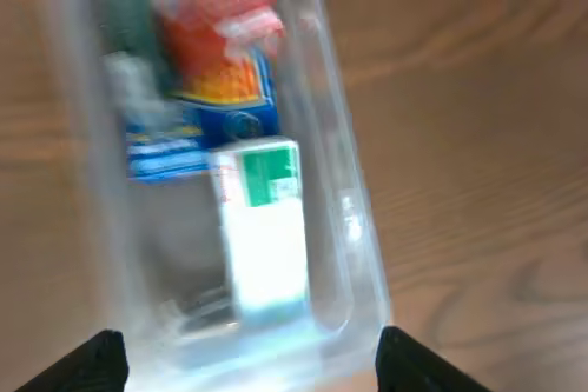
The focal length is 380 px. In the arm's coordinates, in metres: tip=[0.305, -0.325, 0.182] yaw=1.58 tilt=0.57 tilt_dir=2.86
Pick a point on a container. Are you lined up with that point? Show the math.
Container: at (224, 365)
Where the gripper would land: (193, 280)
Offset right in the picture ≈ 0.023 m
Offset up in the picture ≈ -0.062 m
Picture right, in the arm's axes = (cos(yaw), sin(yaw)) = (cos(1.58), sin(1.58)) = (-0.009, 1.000)
Picture up, in the arm's axes = (-sin(yaw), cos(yaw)) = (-1.000, -0.009)
Move = offset right · picture right + offset up · picture up = 0.023 · (-0.009, 1.000) + (-0.062) · (-1.000, -0.009) = (0.062, 0.024) m
Target = tip + move = (0.305, -0.325) + (0.062, 0.024) = (0.367, -0.301) m
Length of the move = √(0.062² + 0.024²) = 0.066 m
Lined up (within 0.02 m)? 0.066 ≥ 0.02, so no
